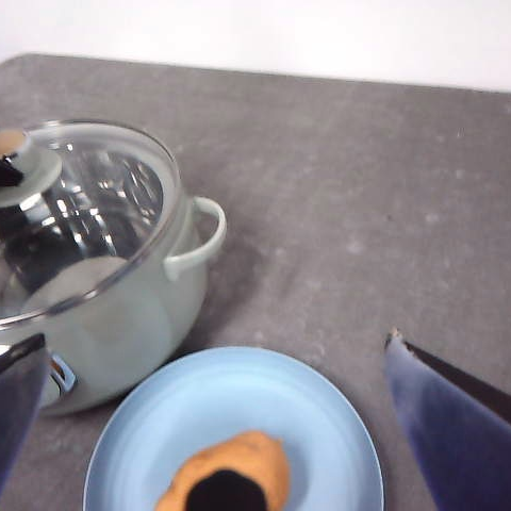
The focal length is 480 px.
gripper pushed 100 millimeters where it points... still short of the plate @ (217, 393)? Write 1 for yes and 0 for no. 1
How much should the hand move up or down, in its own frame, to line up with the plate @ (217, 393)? down: 174 millimeters
